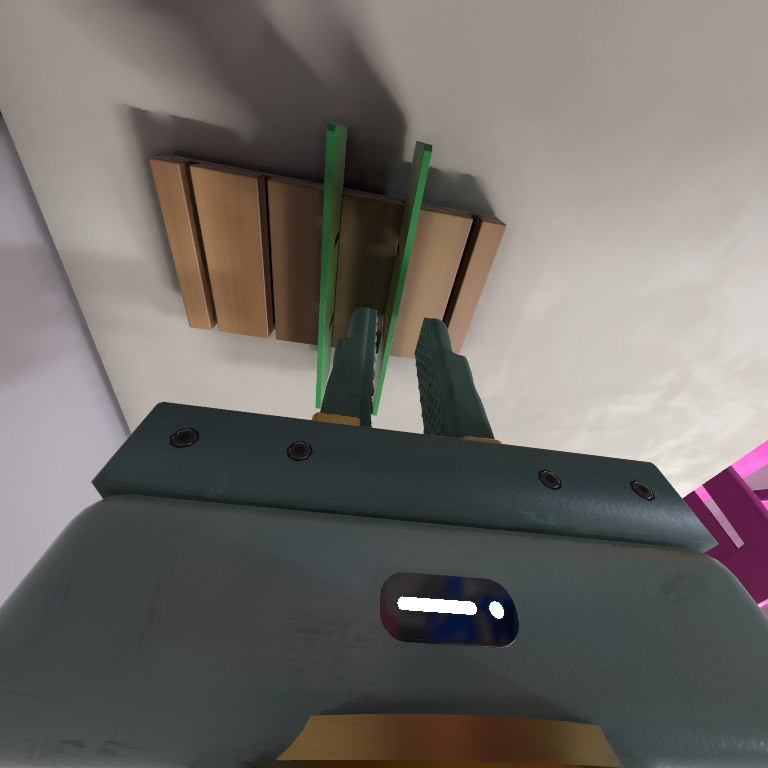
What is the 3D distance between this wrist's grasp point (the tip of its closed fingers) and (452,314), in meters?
0.06

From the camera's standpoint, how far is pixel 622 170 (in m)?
0.17

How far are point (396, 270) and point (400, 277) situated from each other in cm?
2.1

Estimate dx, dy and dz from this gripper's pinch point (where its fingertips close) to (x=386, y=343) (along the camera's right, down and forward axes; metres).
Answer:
(-0.005, 0.003, 0.019)

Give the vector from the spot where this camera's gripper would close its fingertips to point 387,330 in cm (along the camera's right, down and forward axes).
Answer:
(-0.4, -0.4, 2.1)

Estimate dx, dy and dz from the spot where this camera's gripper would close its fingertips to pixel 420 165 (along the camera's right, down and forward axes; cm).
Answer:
(0.8, -5.9, -2.9)

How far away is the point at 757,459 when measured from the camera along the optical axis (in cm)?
86.2

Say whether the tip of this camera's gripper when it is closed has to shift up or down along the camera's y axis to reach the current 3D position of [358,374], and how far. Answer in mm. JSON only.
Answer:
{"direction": "down", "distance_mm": 22}

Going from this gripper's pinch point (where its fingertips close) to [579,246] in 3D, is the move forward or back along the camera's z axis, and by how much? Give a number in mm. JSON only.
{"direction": "forward", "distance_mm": 39}

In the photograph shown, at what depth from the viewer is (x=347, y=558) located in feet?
0.15

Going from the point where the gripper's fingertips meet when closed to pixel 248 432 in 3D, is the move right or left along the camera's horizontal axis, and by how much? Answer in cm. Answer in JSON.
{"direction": "left", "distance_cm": 3.2}

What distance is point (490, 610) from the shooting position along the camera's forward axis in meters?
0.04

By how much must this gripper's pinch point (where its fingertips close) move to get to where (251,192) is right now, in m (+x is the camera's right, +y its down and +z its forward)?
(-0.071, -0.069, 0.005)

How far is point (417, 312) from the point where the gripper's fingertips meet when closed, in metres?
0.05

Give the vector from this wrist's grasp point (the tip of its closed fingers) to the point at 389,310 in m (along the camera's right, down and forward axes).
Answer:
(-0.003, -0.016, 0.025)

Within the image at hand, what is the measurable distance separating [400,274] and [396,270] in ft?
0.07

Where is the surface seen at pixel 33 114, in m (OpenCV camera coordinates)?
(-0.169, -0.130, 0.153)

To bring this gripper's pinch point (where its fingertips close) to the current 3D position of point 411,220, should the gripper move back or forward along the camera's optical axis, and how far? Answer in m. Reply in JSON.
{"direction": "back", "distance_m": 0.018}

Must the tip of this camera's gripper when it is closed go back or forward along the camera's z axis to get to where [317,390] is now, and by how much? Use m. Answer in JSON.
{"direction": "forward", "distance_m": 0.039}

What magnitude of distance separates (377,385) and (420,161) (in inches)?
4.40
